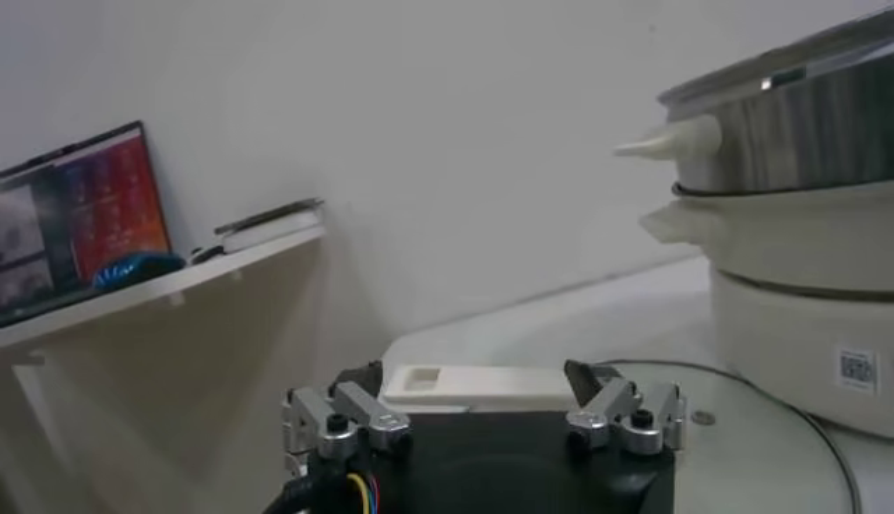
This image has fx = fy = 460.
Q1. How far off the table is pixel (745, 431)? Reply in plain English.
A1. Measured up from the table, pixel (745, 431) is at 0.0 cm.

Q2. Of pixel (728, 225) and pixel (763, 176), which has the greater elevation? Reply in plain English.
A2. Of pixel (728, 225) and pixel (763, 176), pixel (763, 176) is higher.

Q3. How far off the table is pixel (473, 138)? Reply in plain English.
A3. Pixel (473, 138) is 26.3 cm above the table.

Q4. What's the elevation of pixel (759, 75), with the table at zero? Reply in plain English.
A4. Pixel (759, 75) is 20.9 cm above the table.

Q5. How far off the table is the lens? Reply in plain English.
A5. The lens's height over the table is 20.2 cm.

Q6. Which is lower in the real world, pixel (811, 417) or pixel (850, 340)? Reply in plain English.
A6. The one that's lower is pixel (811, 417).

